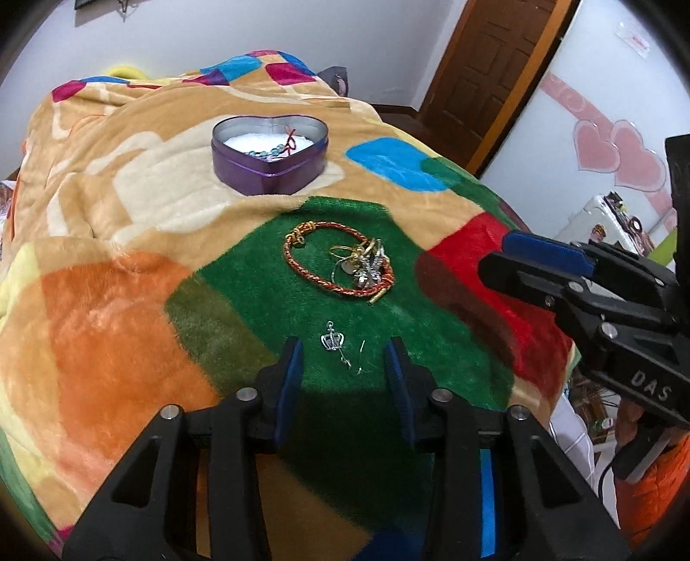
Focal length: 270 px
The camera is separated from the point at (298, 407) by 10 cm.
Comparing the point at (395, 362) with the point at (205, 72), the nearer to the camera is the point at (395, 362).
The estimated distance from the point at (470, 354) to the point at (468, 206) is 14 cm.
The distance between the lens and the point at (130, 235) is 13 cm.
The distance from the camera to the point at (419, 399) is 8 cm.
As far as I can tell, the point at (468, 206) is 22 cm from the camera.
